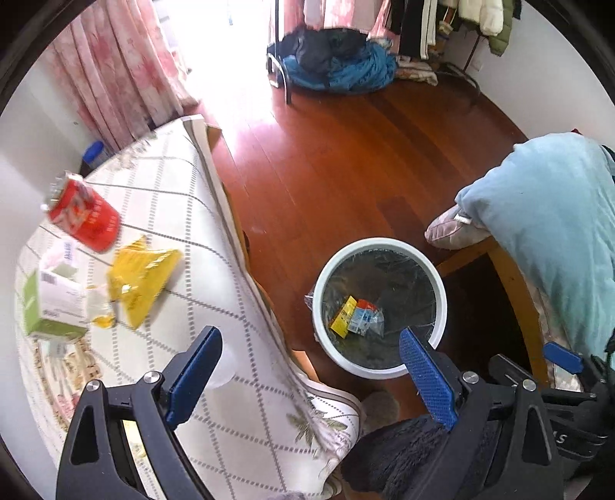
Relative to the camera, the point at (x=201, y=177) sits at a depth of 288 mm.
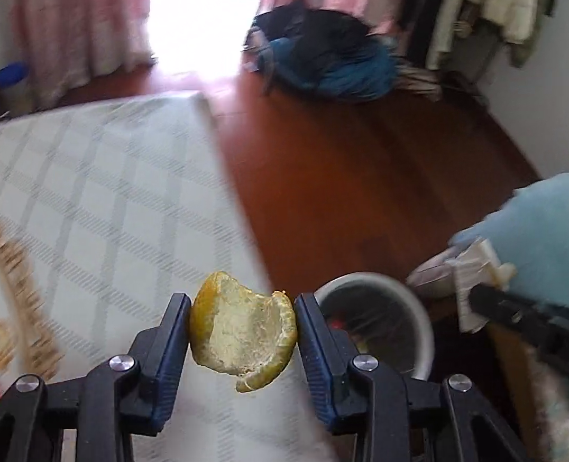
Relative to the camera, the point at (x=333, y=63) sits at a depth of 1101 mm.
